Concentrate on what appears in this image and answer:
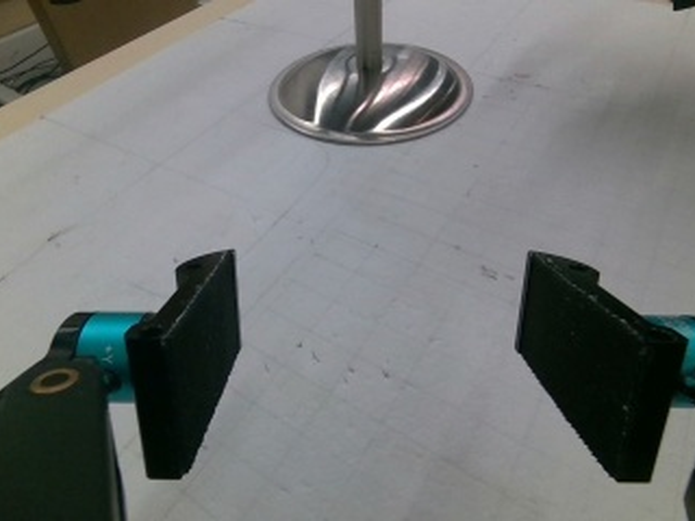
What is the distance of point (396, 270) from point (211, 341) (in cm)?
14.9

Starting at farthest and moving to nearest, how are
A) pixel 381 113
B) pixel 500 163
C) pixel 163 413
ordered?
pixel 381 113 → pixel 500 163 → pixel 163 413

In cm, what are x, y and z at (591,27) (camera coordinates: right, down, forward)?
(21.0, -20.1, 40.9)

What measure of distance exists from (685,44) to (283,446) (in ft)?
1.419

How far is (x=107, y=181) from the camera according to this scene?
0.290m

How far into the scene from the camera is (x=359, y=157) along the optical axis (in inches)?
11.62

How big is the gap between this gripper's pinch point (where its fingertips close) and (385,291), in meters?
0.110

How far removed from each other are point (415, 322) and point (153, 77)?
1.024 ft

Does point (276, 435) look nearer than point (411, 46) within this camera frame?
Yes

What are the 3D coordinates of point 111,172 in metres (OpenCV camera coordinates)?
(-0.150, -0.056, 0.296)

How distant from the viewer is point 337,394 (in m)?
0.189

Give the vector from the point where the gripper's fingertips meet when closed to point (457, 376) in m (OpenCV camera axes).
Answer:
(0.038, 0.040, 0.078)

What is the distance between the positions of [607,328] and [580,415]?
0.060 ft

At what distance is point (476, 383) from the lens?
0.623ft

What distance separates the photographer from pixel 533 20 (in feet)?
1.387

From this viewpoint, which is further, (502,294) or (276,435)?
(502,294)

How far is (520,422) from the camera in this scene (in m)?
0.178

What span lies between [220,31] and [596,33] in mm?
332

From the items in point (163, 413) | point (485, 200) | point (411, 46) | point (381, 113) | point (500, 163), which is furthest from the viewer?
point (411, 46)

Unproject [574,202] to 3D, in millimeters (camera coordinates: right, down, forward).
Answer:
(124, -31, 260)

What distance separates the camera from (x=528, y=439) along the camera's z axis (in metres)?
0.174

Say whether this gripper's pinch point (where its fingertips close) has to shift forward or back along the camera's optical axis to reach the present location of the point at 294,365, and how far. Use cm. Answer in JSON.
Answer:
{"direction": "forward", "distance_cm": 8.4}

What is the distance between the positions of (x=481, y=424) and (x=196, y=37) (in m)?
0.413

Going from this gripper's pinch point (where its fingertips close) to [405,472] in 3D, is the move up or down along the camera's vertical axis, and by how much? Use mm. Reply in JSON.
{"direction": "down", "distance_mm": 68}

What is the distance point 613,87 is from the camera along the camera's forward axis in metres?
0.340

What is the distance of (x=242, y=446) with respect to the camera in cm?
17.6

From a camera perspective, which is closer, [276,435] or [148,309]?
[276,435]
